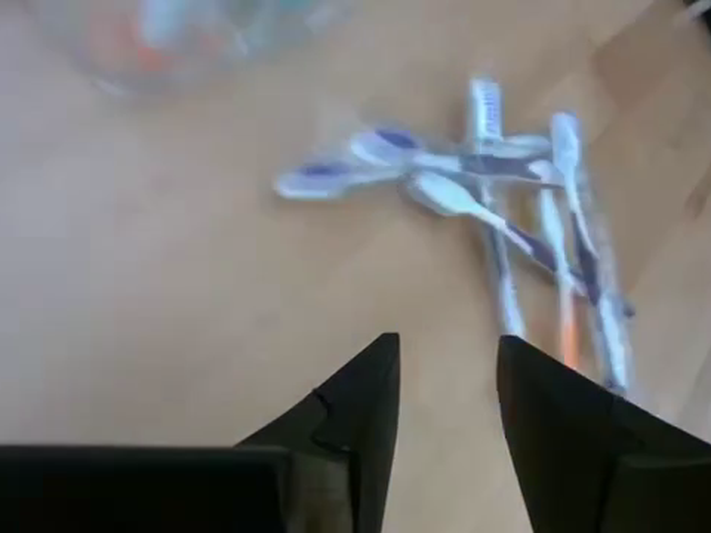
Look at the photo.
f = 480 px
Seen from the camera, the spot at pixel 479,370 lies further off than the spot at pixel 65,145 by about 63 mm.
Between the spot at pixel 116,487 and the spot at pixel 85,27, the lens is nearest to the spot at pixel 116,487.
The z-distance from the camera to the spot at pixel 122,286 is 177 mm.
